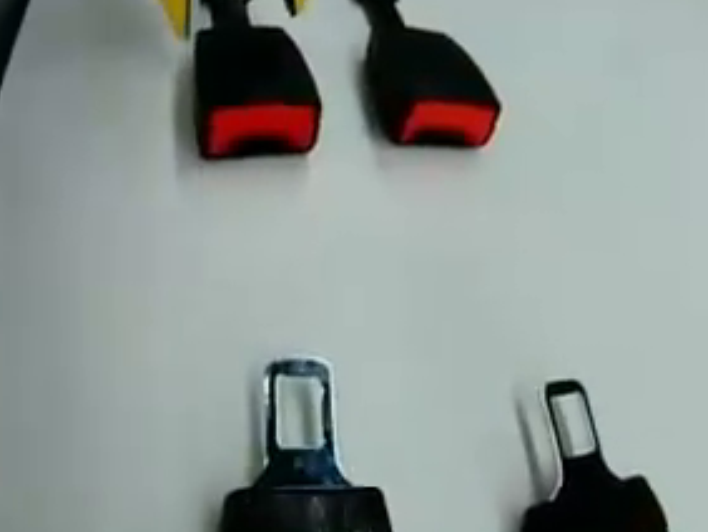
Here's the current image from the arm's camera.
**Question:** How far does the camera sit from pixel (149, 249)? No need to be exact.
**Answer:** Roughly 20 centimetres from the viewpoint.

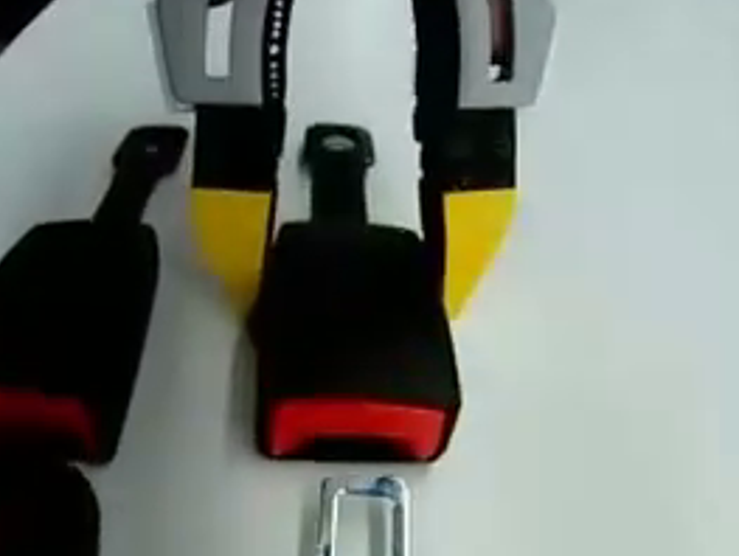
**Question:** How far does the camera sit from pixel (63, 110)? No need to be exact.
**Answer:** Roughly 27 centimetres from the viewpoint.

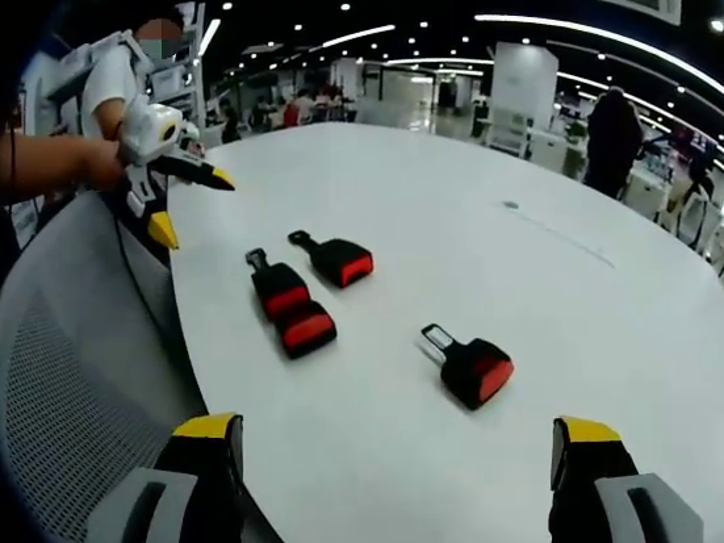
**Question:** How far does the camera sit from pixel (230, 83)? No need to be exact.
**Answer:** Roughly 465 centimetres from the viewpoint.

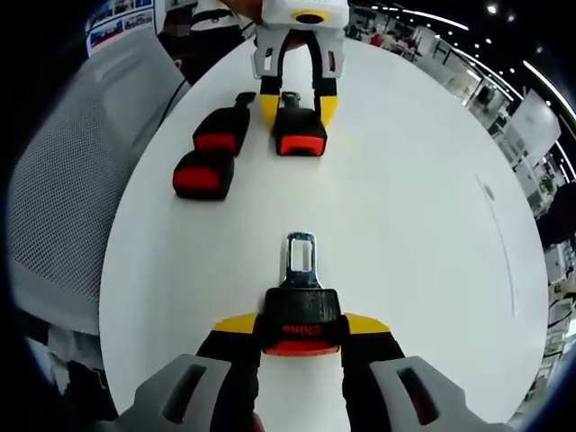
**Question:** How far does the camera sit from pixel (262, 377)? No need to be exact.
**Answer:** Roughly 11 centimetres from the viewpoint.

